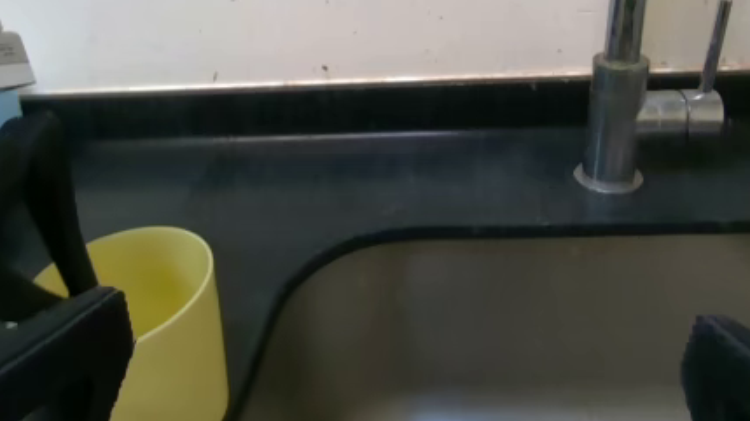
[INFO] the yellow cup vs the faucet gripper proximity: yellow cup
